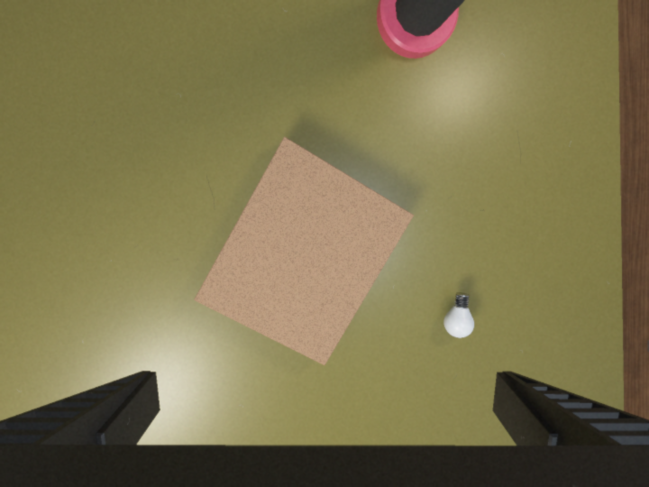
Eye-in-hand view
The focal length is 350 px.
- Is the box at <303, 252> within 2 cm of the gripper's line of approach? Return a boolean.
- false
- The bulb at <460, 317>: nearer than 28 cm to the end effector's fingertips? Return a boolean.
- false
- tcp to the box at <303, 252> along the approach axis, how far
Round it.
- 28 cm
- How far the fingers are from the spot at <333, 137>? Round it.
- 35 cm
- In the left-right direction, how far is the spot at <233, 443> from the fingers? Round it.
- 12 cm to the left
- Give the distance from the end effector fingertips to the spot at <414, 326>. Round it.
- 37 cm
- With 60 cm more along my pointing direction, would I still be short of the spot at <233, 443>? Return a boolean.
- false
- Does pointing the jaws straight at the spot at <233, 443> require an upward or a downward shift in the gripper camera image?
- down
